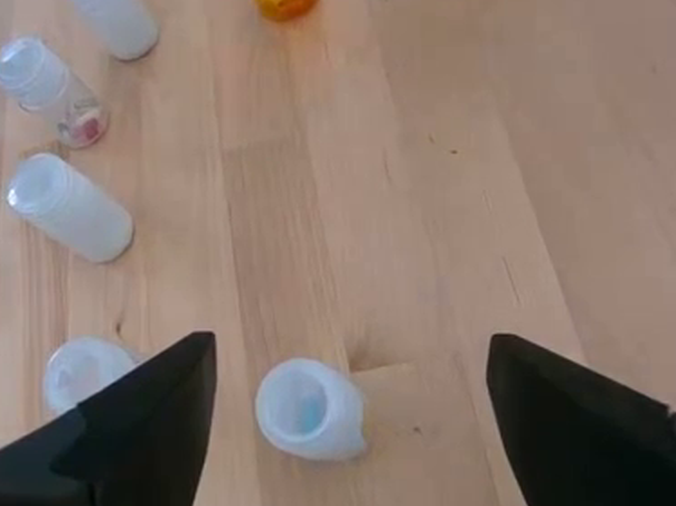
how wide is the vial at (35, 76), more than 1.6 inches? No.
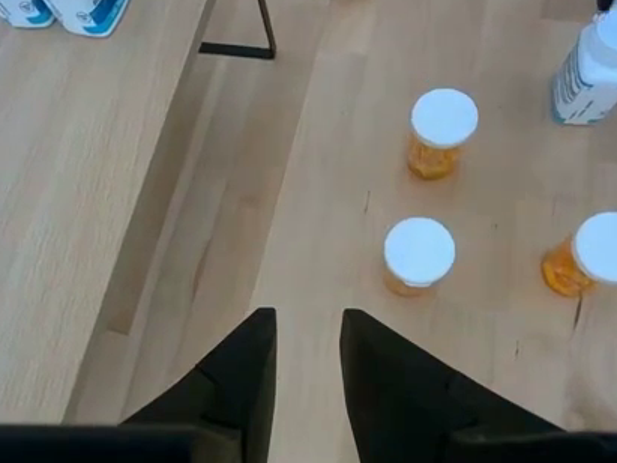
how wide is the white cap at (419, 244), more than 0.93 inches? Yes.
